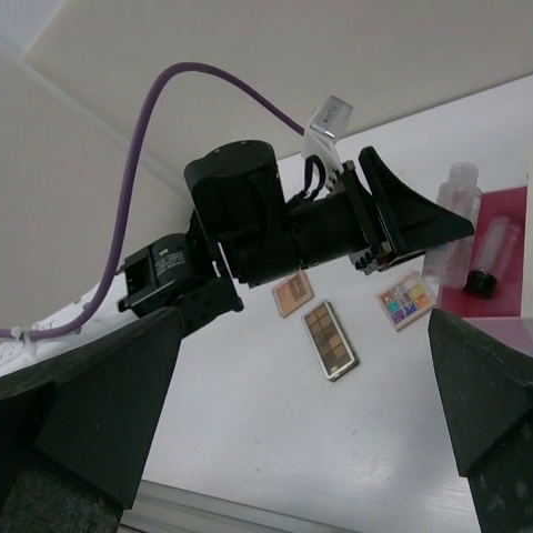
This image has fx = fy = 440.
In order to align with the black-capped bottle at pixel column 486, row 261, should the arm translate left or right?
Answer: Right
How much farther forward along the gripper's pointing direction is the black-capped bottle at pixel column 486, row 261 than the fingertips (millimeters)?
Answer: 217 mm
